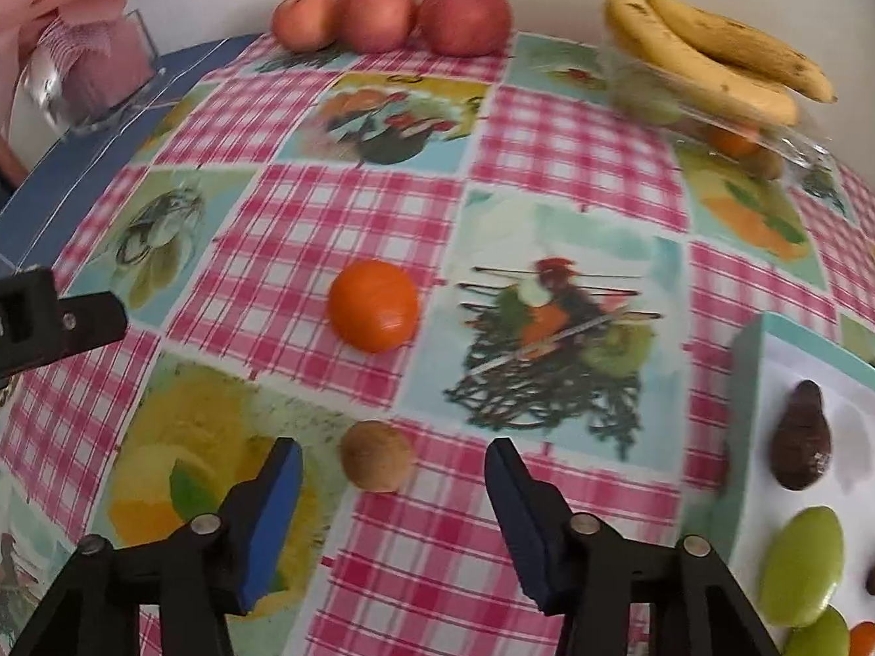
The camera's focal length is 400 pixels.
To reach the small brown kiwi, which vertical direction in the picture must the orange tangerine travel? down
Is the small brown kiwi narrow enough to fit between the fingers when they open to 5 cm? Yes.
